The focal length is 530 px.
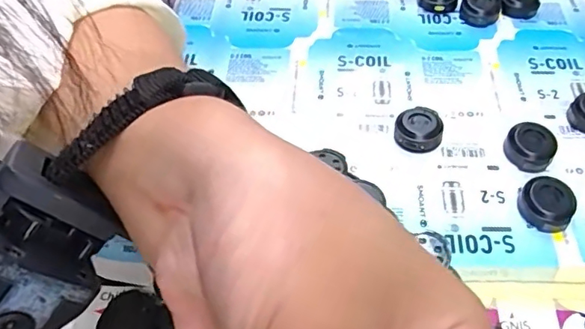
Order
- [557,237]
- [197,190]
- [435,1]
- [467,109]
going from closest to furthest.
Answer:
1. [197,190]
2. [557,237]
3. [467,109]
4. [435,1]

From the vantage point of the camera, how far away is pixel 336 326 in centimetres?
9.4

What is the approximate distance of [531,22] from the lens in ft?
1.258

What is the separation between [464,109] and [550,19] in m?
0.126

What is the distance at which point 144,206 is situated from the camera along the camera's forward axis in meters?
0.147

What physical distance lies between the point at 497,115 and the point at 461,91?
3.0 cm

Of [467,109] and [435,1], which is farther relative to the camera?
[435,1]

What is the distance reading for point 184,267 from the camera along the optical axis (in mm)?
126

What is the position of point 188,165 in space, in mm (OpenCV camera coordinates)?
(-25, 0, 132)

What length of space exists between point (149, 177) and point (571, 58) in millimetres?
328

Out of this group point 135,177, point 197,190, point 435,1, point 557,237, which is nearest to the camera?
point 197,190

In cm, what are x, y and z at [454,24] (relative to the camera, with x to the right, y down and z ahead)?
(12.4, -10.7, 38.8)

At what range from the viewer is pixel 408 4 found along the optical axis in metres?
0.404

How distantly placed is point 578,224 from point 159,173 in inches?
9.19

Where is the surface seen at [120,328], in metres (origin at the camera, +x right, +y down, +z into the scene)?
(-0.081, 0.078, 0.264)

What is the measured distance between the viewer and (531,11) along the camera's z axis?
382 millimetres

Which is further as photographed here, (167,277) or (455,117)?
(455,117)

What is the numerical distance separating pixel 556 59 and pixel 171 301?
33.2 cm

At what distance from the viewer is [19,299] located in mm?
154

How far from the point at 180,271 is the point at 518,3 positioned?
355 millimetres

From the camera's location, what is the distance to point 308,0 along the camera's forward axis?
16.37 inches

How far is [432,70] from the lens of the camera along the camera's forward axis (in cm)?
35.9

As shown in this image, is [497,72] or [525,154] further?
[497,72]
